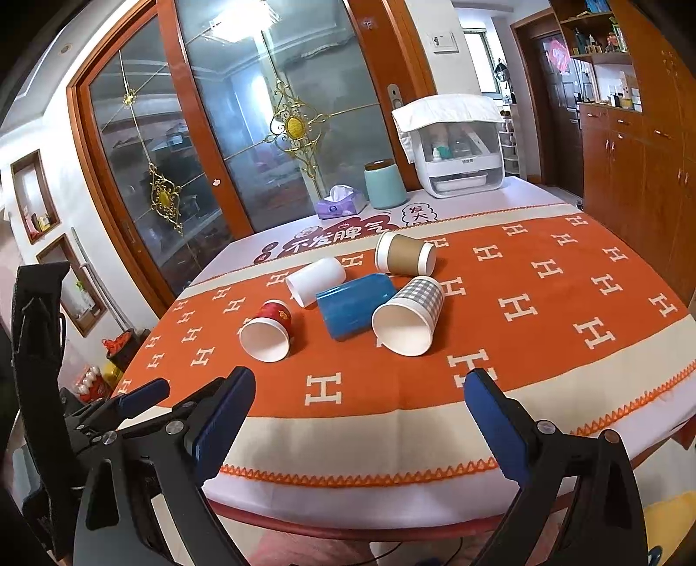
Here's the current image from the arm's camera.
(1) If you stretched a string from the surface at 490,94 straight to the surface at 466,274, how long would it be?
Solution: around 161.3 inches
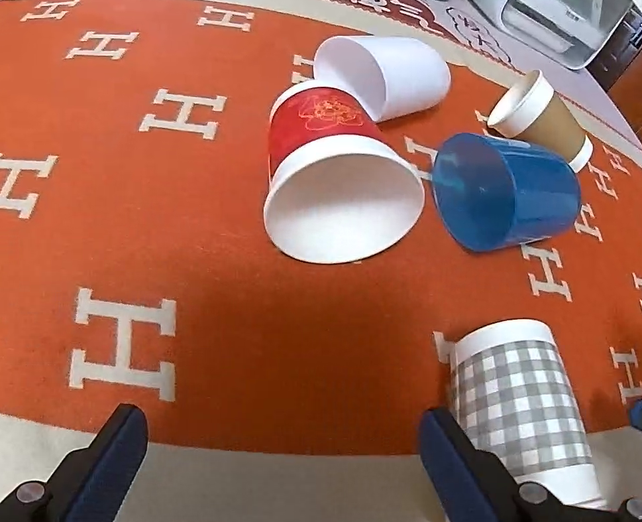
(2) If you stretched a string from the surface at 236,477 straight to the surface at 156,484, how long would it be?
Solution: around 1.3 inches
